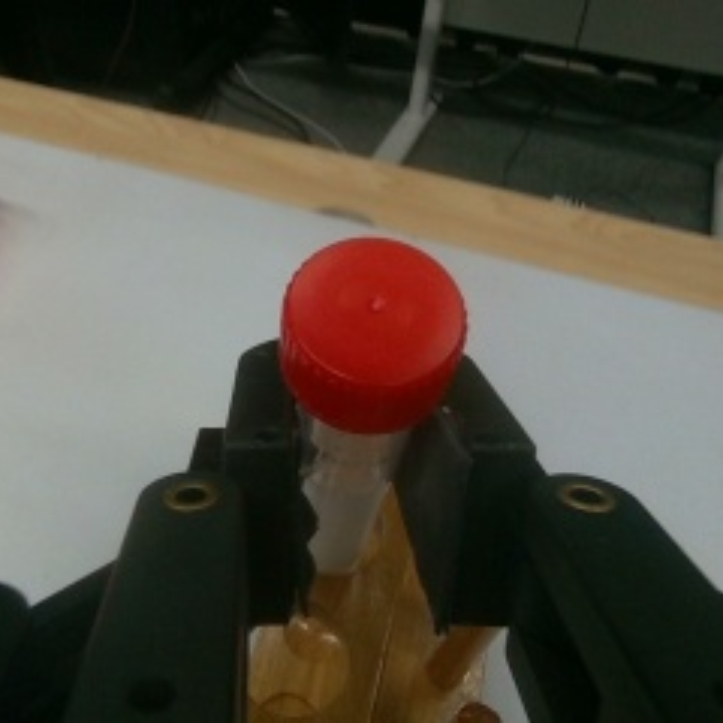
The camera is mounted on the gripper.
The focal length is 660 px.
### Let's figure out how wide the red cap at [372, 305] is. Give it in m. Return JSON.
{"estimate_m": 0.022}

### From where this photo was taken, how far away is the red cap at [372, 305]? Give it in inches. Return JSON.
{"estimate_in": 3.2}

